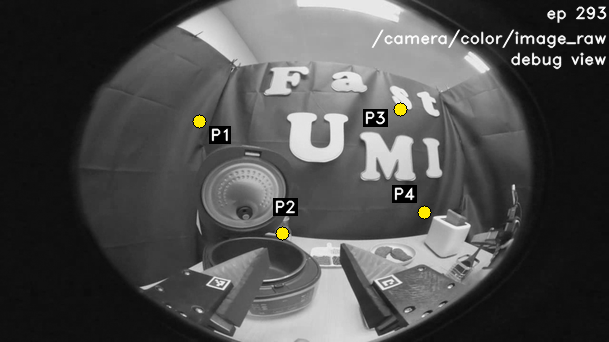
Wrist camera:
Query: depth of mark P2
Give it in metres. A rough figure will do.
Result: Around 0.50m.
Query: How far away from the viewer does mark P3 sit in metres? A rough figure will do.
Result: Maybe 0.84m.
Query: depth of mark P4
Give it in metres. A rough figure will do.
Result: That's 0.77m.
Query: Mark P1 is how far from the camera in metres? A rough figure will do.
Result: About 0.71m from the camera.
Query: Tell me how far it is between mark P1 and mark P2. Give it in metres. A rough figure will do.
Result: Close to 0.86m.
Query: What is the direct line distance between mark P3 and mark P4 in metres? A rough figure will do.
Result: 0.84m
